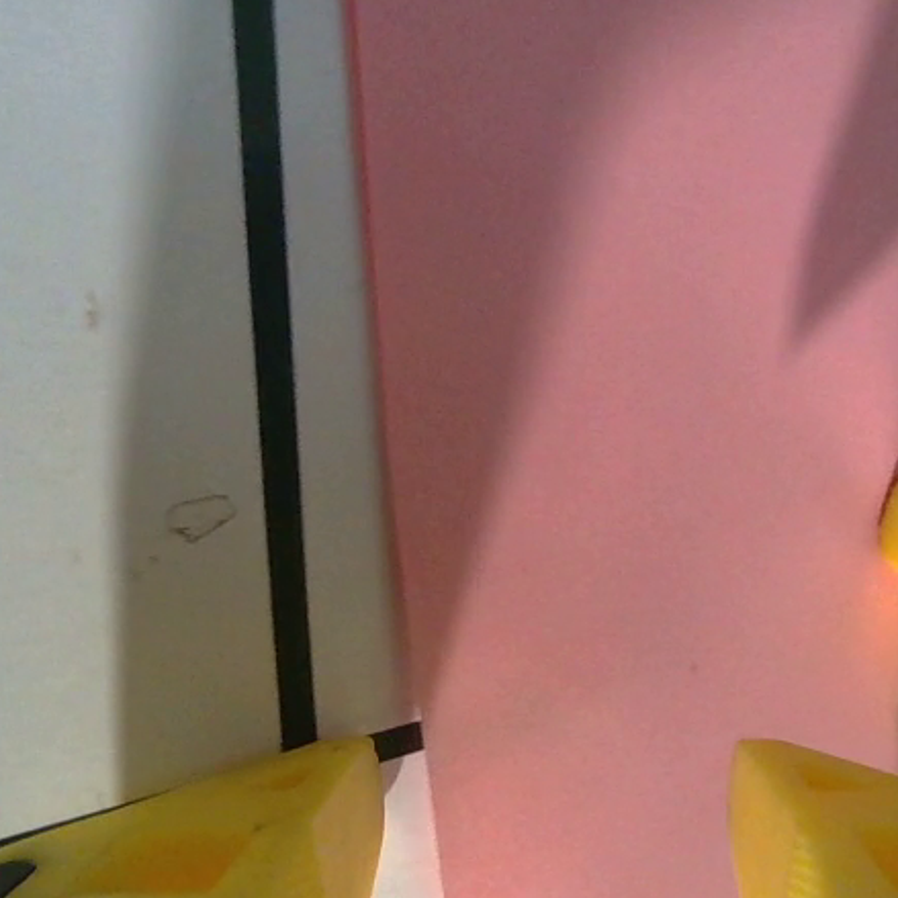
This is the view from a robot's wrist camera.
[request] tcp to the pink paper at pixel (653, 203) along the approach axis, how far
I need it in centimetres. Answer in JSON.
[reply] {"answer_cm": 4.1}
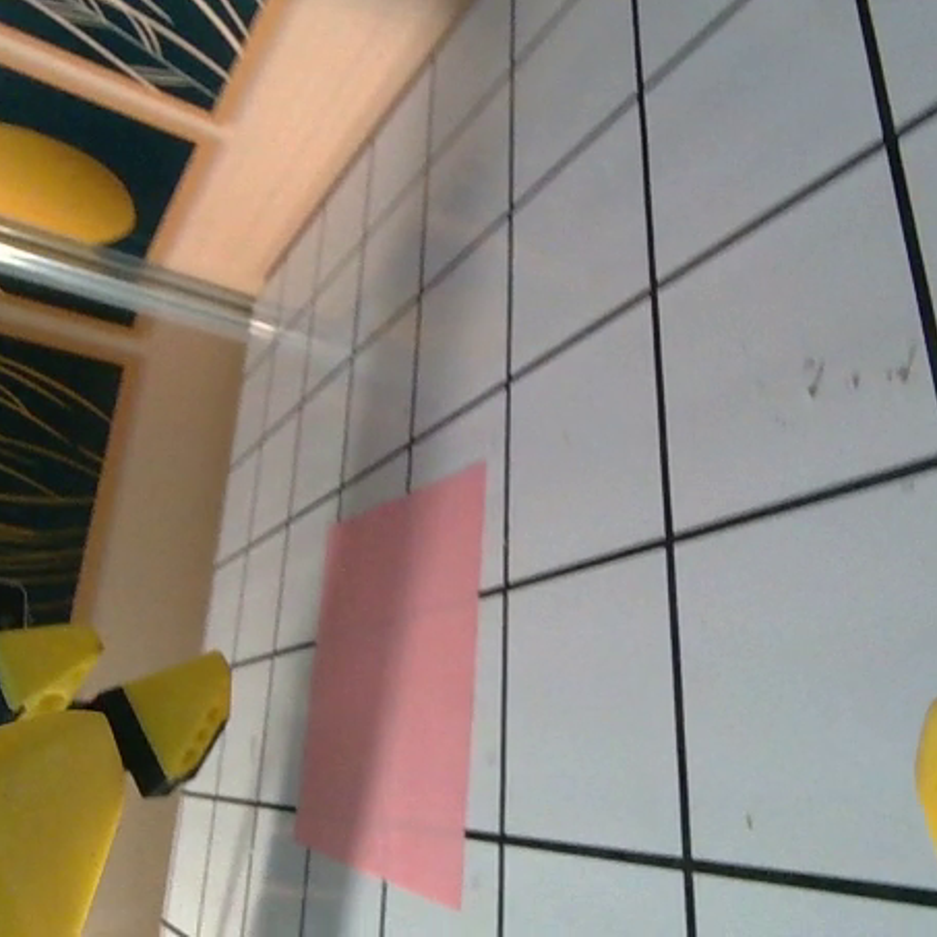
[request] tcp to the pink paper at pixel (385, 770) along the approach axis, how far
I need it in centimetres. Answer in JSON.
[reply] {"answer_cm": 22.9}
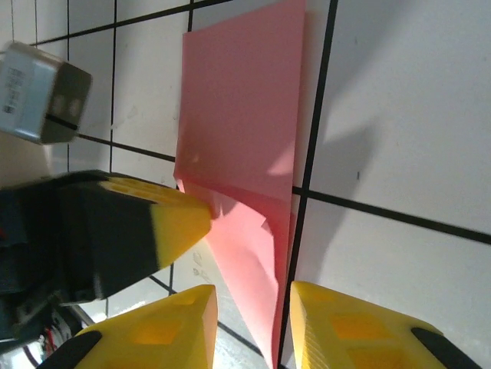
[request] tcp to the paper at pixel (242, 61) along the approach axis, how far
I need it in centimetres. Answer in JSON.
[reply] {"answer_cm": 11.5}
